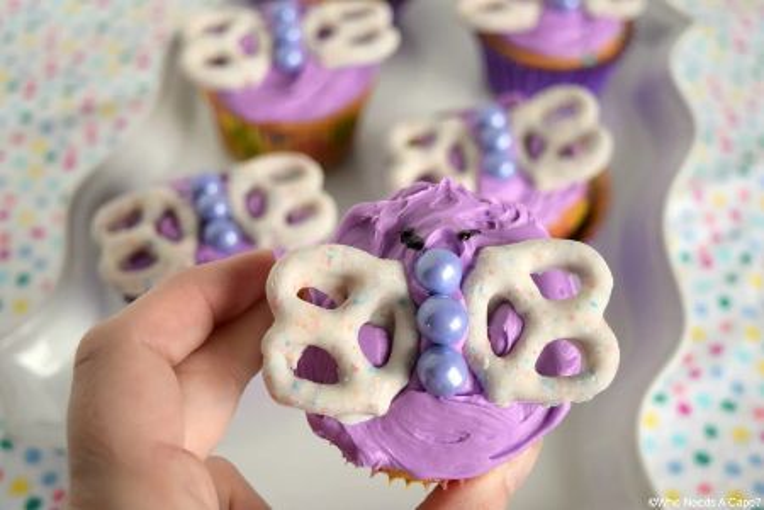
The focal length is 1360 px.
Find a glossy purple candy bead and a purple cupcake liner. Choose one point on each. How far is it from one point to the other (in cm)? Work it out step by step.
Glossy purple candy bead: pixel (442, 371), depth: about 31.7 cm
Purple cupcake liner: pixel (537, 77), depth: about 56.4 cm
Gap across the image: about 11.3 cm
Depth gap = 56.4 - 31.7 = 24.7 cm
Total distance = sqrt(gap across the image^2 + depth gap^2) = sqrt(11.3^2 + 24.7^2) = 27.2 cm
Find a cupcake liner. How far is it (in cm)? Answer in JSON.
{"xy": [291, 135], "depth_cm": 54.0}
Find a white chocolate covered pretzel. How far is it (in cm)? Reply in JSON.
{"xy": [338, 330], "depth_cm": 31.8}
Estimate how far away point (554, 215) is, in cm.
49.3
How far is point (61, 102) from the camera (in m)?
0.59
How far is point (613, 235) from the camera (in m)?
0.51
